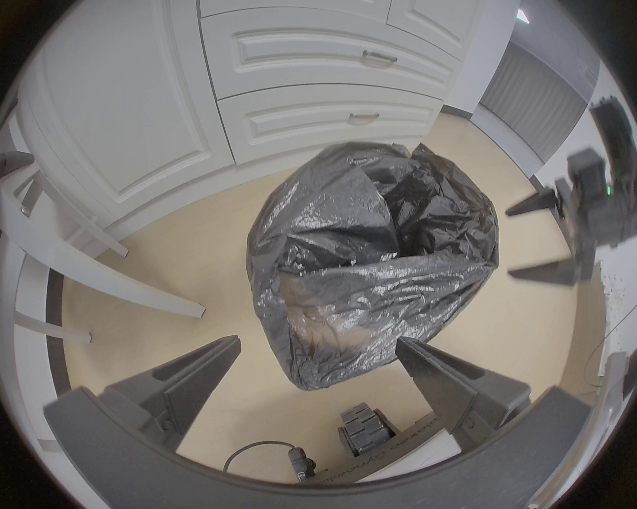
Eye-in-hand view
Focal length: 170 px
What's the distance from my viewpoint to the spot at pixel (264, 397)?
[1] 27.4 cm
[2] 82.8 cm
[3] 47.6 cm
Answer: 1
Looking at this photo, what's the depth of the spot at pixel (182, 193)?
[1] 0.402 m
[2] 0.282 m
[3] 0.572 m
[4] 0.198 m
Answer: 1
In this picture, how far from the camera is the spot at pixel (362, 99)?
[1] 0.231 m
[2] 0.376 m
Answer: 2
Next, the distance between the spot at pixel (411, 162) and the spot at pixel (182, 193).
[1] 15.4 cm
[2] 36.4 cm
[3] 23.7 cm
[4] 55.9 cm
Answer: 4
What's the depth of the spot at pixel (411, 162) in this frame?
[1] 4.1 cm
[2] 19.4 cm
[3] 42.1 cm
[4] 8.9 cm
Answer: 2
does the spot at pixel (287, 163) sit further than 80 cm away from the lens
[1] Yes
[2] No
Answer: 2
